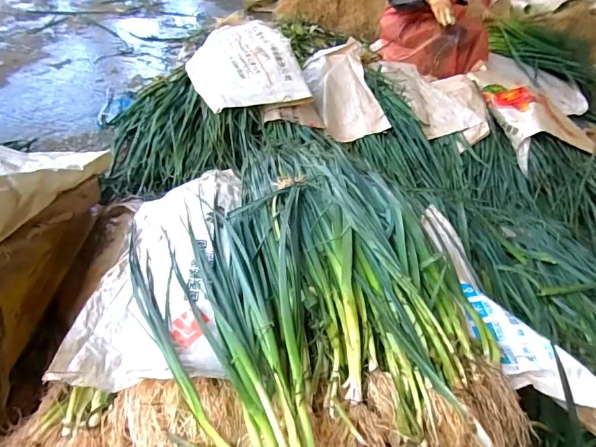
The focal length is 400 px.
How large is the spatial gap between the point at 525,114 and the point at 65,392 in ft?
4.97

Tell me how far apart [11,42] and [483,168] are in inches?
85.81

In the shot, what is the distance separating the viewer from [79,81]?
1.70 metres

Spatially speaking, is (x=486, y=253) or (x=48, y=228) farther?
(x=486, y=253)

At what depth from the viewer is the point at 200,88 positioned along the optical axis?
118.2 centimetres

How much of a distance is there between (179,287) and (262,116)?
0.69 m

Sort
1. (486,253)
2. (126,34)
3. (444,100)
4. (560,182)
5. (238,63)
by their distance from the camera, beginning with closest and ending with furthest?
(486,253) → (238,63) → (560,182) → (444,100) → (126,34)

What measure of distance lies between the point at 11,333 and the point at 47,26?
2.13 metres

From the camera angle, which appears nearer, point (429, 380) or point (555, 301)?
point (429, 380)

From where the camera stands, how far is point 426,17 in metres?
1.79

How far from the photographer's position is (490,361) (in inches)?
22.67

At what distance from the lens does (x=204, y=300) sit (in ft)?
2.01

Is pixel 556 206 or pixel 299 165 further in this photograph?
pixel 556 206

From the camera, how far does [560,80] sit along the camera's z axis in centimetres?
204.3

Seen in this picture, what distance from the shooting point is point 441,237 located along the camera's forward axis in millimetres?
808

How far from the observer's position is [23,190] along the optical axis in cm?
69.8

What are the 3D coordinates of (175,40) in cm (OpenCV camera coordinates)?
(-67.9, -101.4, 221.9)

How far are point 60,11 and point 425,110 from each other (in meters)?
2.22

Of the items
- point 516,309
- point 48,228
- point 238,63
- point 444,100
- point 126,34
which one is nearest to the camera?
point 48,228

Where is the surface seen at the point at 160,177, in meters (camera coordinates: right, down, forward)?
(-0.397, -0.133, 1.157)

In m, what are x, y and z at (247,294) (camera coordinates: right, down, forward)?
(-0.074, 0.105, 0.593)

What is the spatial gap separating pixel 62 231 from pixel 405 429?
2.331ft

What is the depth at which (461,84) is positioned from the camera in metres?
1.55
